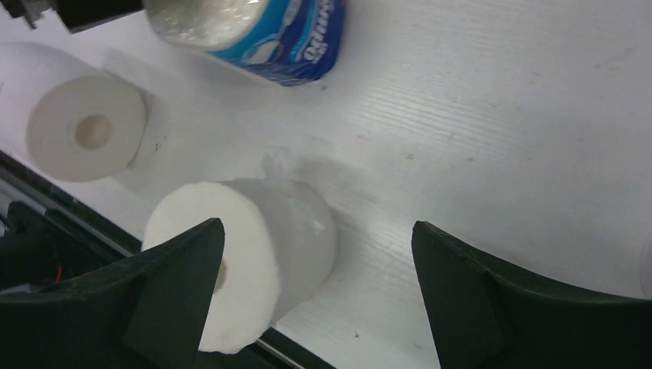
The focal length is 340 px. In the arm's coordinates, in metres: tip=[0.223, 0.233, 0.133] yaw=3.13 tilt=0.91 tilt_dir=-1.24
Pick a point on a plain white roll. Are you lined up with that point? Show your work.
Plain white roll: at (279, 226)
Going straight down, the gripper lands at: (383, 201)
Error right in the picture ≈ -0.045 m
Error up in the picture ≈ -0.010 m
Picture right, in the arm's axes = (cos(yaw), sin(yaw)) = (cos(3.13), sin(3.13)) = (-1.000, 0.012)
Picture up, in the arm's axes = (-sin(yaw), cos(yaw)) = (-0.012, -1.000)
Move = error right × picture right + error up × picture up = -0.045 × (-1.000, 0.012) + (-0.010) × (-0.012, -1.000) = (0.045, 0.009) m
Target = tip + move = (0.223, 0.233) + (0.045, 0.009) = (0.268, 0.242) m
Distance to move = √(0.045² + 0.009²) = 0.046 m
Lined up (within 0.02 m)? 0.046 ≥ 0.02, so no
